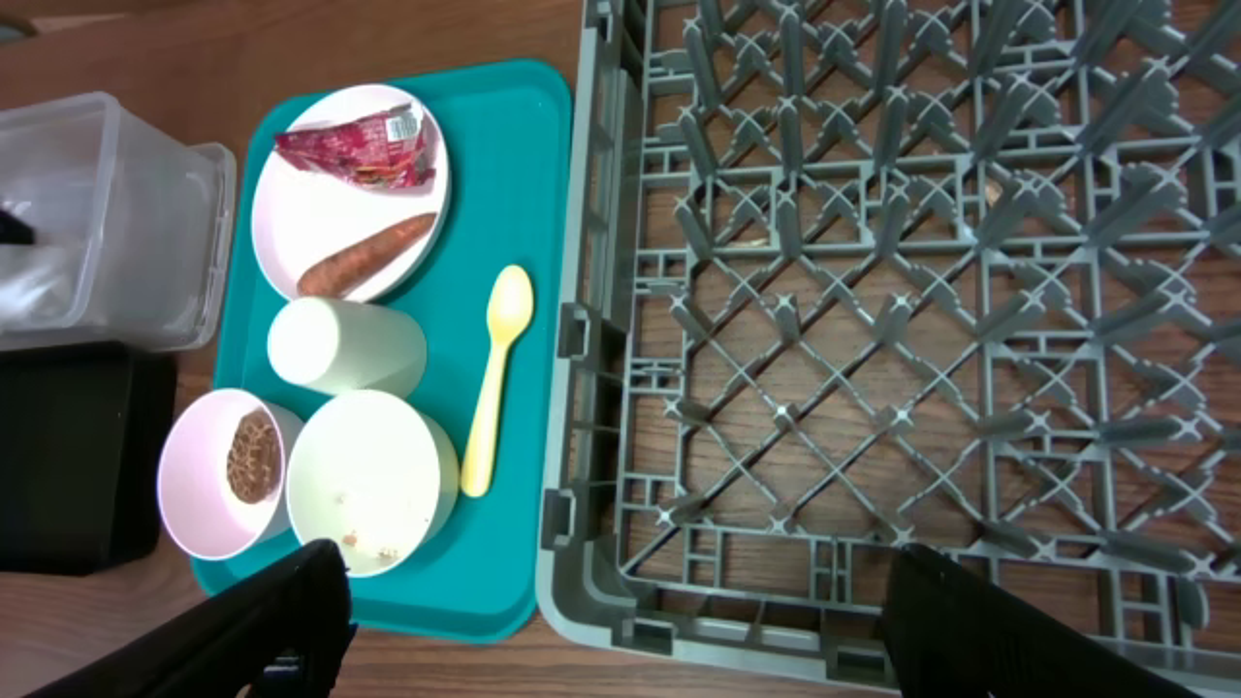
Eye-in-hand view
Prompt: Suppose the right side of the image were blacked out. Would the part of the grey dish rack @ (927, 202) be hidden?
Response: yes

Prompt: Of two statements, 'the red wrapper @ (369, 152) is left of the centre' and 'the red wrapper @ (369, 152) is right of the centre', which is true, the second or the first?
Response: the first

Prompt: In a selfie-style mirrored version of this photo, is the cup @ (346, 346) on the left side?
Response: no

